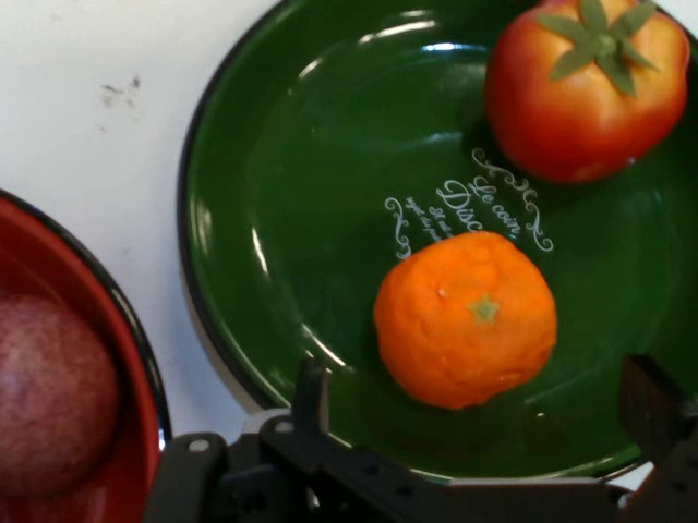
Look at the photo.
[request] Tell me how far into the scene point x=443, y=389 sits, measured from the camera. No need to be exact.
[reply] Around 22 cm.
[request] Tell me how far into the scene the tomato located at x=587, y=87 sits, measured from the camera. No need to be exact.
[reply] Around 23 cm.
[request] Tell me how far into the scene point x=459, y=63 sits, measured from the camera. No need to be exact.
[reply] Around 30 cm.
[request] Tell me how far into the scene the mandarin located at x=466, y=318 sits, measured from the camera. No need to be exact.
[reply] Around 21 cm.
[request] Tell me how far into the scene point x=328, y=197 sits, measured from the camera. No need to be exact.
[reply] Around 28 cm.
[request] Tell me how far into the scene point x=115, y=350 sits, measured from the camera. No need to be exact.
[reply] Around 23 cm.
